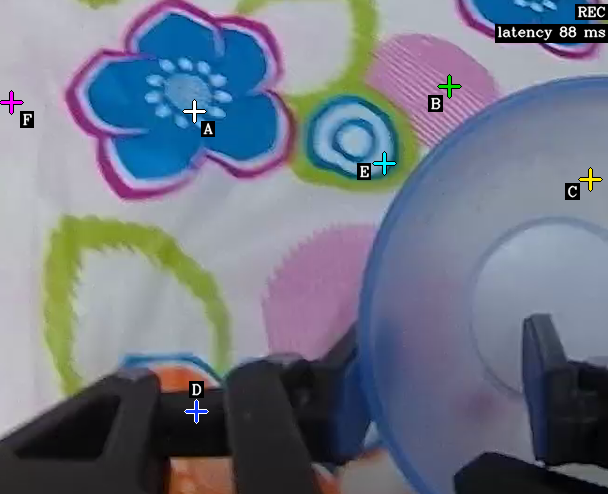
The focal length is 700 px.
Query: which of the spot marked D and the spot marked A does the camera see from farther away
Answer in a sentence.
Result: The spot marked A is farther.
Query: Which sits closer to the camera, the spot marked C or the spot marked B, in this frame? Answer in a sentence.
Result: It's the spot marked C.
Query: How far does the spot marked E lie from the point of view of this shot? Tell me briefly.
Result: About 24.4 centimeters from the camera.
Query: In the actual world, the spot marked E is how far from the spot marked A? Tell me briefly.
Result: Somewhere around 6.9 centimeters.
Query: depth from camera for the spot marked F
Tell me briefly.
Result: 22.6 centimeters or so.
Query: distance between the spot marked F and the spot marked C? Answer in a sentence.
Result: That's roughly 18.9 centimeters.
